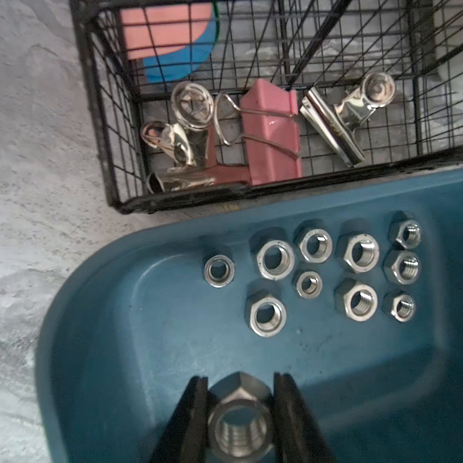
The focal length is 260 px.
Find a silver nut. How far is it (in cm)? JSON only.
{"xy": [356, 299], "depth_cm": 17.4}
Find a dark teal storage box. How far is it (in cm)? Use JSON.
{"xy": [446, 386], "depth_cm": 18.5}
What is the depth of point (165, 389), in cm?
15.9
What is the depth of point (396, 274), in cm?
17.3
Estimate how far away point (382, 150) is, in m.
0.175
